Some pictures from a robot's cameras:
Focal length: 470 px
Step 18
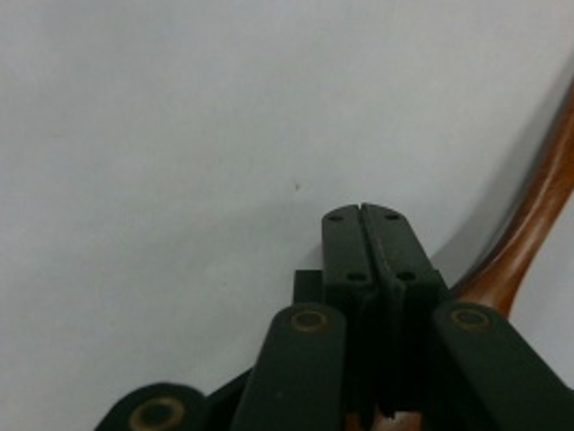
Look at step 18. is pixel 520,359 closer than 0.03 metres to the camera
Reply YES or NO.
NO
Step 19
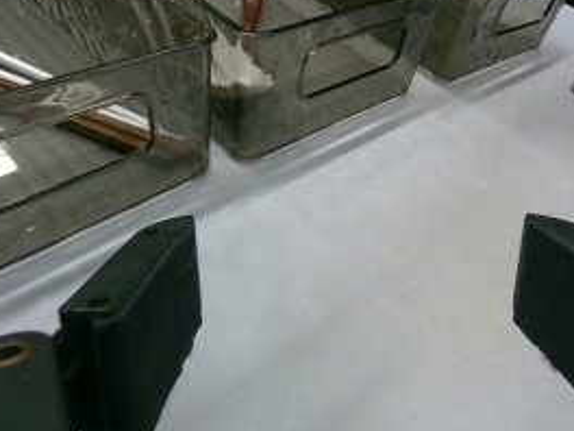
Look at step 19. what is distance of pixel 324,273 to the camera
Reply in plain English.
The camera is 0.217 metres from pixel 324,273.
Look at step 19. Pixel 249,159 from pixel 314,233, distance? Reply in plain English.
Around 0.061 metres.
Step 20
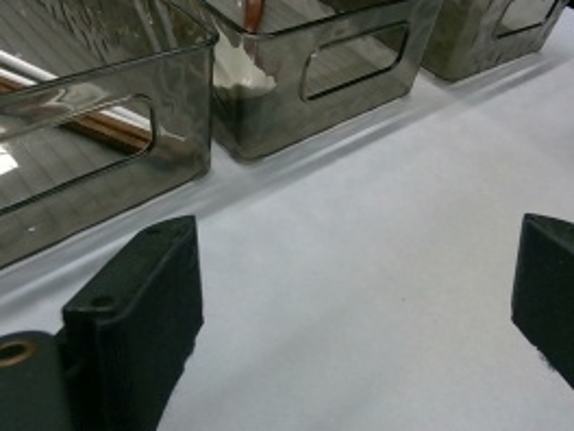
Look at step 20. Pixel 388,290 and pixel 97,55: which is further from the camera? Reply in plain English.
Pixel 97,55 is deeper.
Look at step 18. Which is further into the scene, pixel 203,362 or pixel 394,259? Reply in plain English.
I'd go with pixel 203,362.
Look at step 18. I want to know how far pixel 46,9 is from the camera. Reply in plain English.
I'd say 0.112 metres.
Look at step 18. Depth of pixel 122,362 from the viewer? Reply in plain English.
Somewhere near 0.113 metres.
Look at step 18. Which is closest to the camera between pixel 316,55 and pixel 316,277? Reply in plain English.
Pixel 316,277 is nearer.
